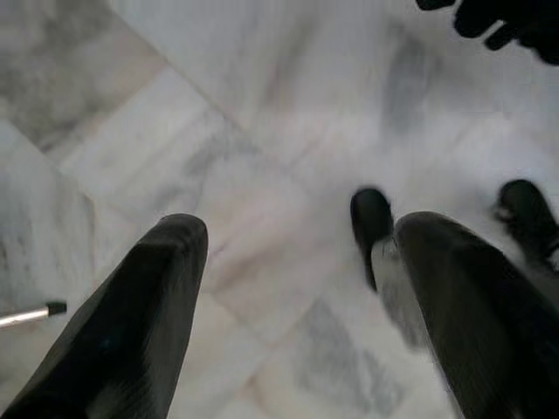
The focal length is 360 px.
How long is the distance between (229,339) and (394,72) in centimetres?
57.4

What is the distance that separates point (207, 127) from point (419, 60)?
390 mm

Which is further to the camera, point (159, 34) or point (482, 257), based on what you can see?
point (159, 34)

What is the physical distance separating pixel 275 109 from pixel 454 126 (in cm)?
31.0

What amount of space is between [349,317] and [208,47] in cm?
55.7

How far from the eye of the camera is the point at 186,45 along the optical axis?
25.80 inches

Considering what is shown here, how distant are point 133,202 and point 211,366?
0.356m

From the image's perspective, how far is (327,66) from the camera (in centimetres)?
62.4

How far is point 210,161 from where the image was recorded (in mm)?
666

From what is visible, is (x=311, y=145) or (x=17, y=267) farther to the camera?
(x=17, y=267)

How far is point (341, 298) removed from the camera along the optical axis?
652 mm

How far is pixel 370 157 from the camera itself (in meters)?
0.626

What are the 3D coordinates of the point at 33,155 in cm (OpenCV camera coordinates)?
(-50.3, -11.2, 72.1)

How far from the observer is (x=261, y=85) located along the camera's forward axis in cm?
64.1

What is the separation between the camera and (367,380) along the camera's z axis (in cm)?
65.9

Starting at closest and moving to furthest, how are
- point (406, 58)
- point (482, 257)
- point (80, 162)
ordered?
1. point (482, 257)
2. point (406, 58)
3. point (80, 162)

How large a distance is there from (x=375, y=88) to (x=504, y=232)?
33.3cm

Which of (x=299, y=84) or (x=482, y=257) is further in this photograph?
(x=299, y=84)

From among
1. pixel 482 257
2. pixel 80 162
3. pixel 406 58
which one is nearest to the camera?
pixel 482 257

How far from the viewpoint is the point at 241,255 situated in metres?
0.671

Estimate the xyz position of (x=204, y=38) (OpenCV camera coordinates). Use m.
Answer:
(-0.140, -0.315, 0.649)

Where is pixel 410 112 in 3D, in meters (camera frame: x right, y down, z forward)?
(0.221, -0.170, 0.613)

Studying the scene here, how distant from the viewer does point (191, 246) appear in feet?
0.277
